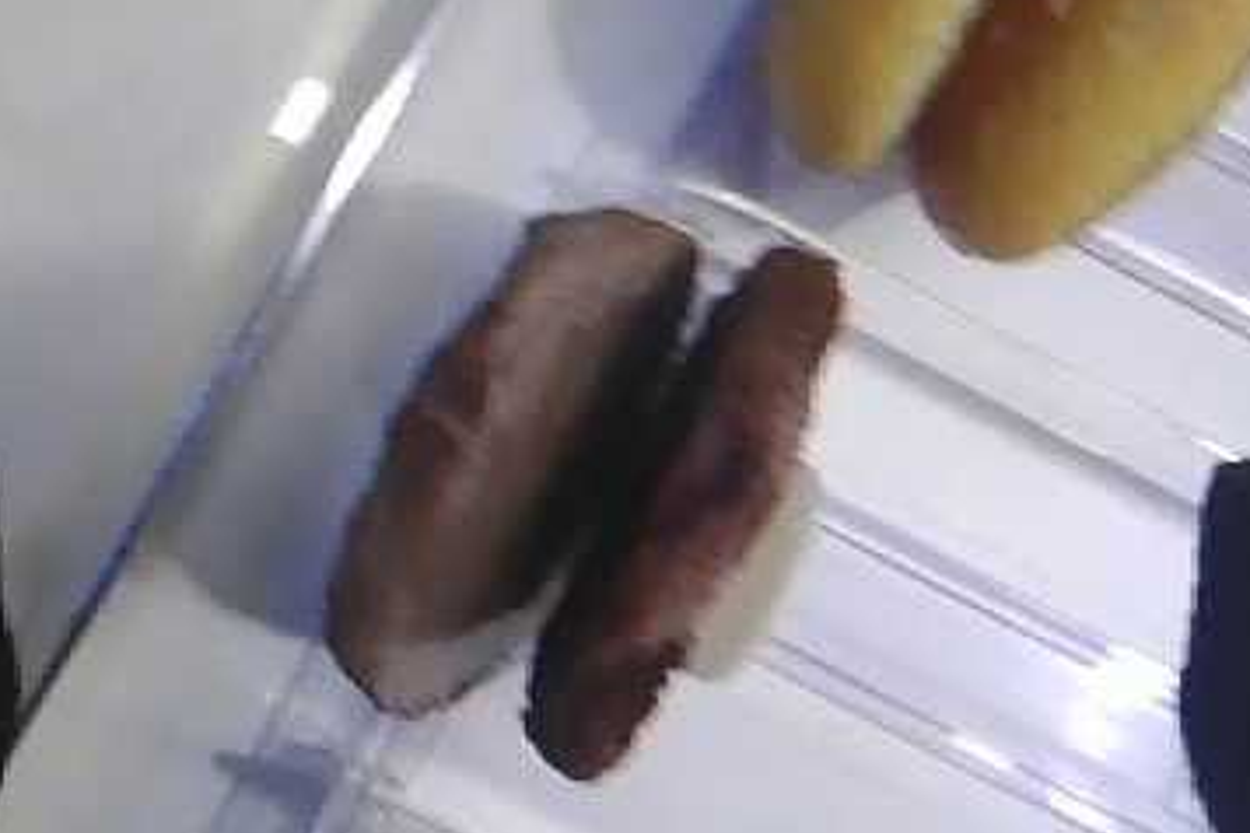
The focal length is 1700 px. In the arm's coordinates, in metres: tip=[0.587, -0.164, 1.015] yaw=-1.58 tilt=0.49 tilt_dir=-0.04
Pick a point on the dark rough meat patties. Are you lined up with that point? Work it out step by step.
Dark rough meat patties: at (586, 502)
Where the gripper would land: (584, 460)
Error right in the image ≈ 0.001 m
Error up in the image ≈ -0.008 m
Image right, in the arm's axes = (cos(yaw), sin(yaw)) = (cos(-1.58), sin(-1.58)) = (-0.009, -1.000)
Image up, in the arm's axes = (-sin(yaw), cos(yaw)) = (1.000, -0.009)
Move = error right · image right + error up · image up = 0.001 · (-0.009, -1.000) + (-0.008) · (1.000, -0.009) = (-0.008, -0.001) m
New position = tip + move = (0.587, -0.164) + (-0.008, -0.001) = (0.579, -0.165) m
Distance to move = √((-0.008)² + (-0.001)²) = 0.008 m
Lined up (within 0.02 m)? 0.008 < 0.02, so yes
